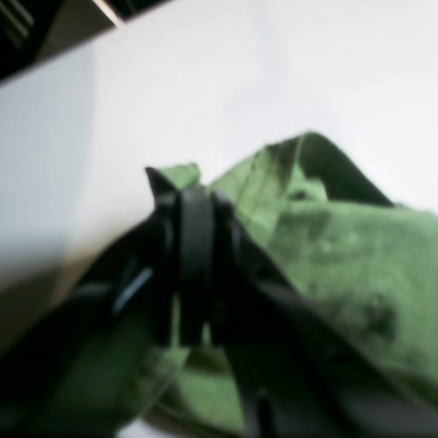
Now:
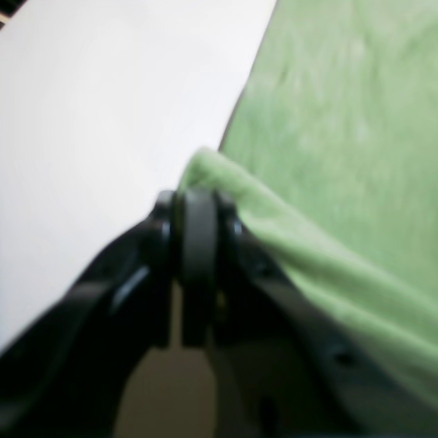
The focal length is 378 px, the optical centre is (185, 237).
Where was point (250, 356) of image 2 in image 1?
on the gripper
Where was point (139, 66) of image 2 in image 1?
[255, 103]
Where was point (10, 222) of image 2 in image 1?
[87, 209]
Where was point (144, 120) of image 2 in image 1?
[246, 157]
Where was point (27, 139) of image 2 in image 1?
[129, 132]
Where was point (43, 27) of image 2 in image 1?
[176, 29]
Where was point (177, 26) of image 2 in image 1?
[300, 78]
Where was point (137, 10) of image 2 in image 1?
[267, 49]
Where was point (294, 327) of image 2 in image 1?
on the gripper
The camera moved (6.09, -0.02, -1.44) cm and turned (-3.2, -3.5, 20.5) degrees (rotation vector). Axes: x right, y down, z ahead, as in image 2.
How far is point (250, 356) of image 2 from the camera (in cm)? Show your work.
In image 1: it moves with the camera, so can't triangulate
Depth ≈ 8.8 cm
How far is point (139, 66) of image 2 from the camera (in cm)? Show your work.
In image 1: (255, 103)
Lens distortion: small
With the camera's turn undone = (255, 103) rotated by (3.2, 3.5, -20.5) degrees = (223, 57)
Disparity in x = 223 - 139 = 84 px
Pixels from centre = 223 - 185 = 38 px
Depth = (focal length · move right - pixels from centre · move ahead) / disparity = (378 · 6.09 - 38 · (-1.44)) / 84 = (2302.02 - (-54.72)) / 84 = 2356.74 / 84 = 28.1 cm
